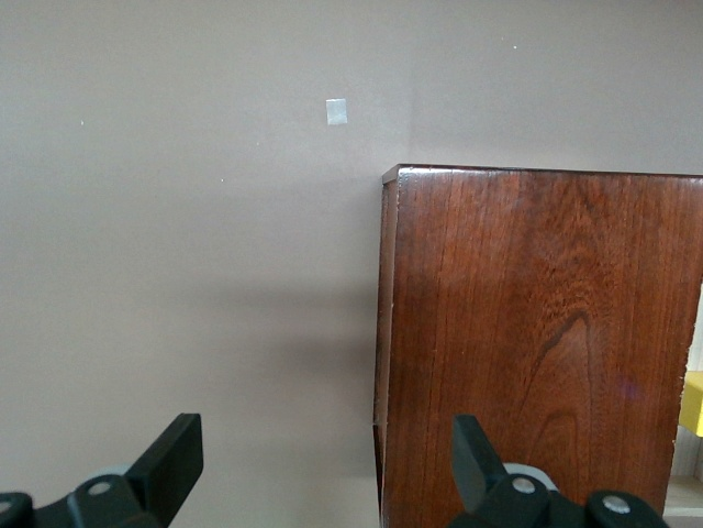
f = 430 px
camera proximity the spot at column 631, row 305 vs the spot at column 458, row 450 ... The spot at column 458, row 450
the spot at column 527, row 406 / the spot at column 631, row 305 distance ... 120 mm
depth excess of the spot at column 230, row 463 over the spot at column 527, row 406 ... 234 mm
